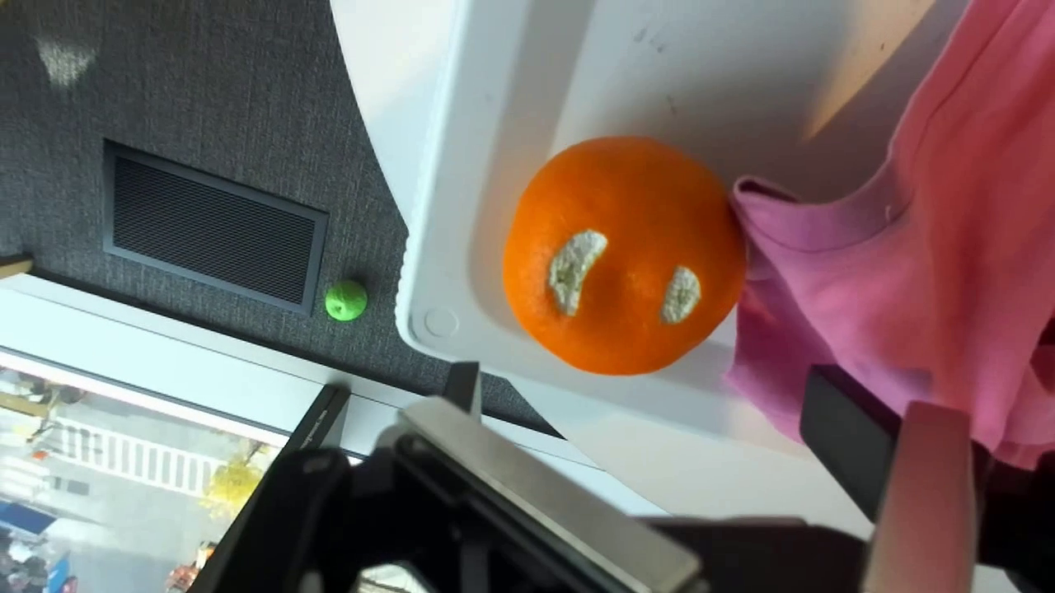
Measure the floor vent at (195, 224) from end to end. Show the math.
Real size ≈ 44.8 cm
Edge pixels: (104, 195), (321, 265)
Size in pixels = sqrt((321 - 104)^2 + (265 - 195)^2) = 228 px
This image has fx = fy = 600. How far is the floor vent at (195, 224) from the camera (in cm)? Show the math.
Distance from the camera = focal length * real size / size in pixels = 600 * 44.8 / 228 = 117.9 cm
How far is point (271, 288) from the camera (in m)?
1.266
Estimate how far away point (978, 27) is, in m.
0.166
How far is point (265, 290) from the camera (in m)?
1.269
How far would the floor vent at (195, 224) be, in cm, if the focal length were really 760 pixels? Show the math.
Distance from the camera = focal length * real size / size in pixels = 760 * 44.8 / 228 = 149.3 cm
